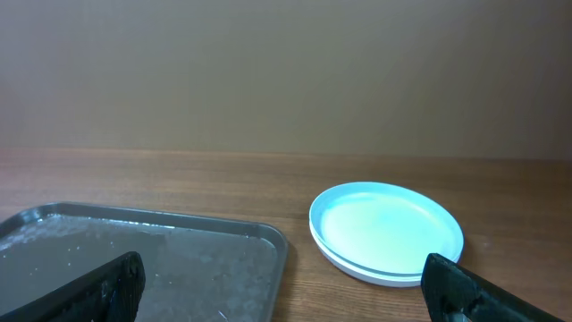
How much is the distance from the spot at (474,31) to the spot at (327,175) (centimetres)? Around 35.3 centimetres
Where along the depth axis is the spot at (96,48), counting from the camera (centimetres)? Around 58.0 centimetres
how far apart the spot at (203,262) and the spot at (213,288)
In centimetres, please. Around 4.3 centimetres
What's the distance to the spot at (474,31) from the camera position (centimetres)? Around 49.2 centimetres
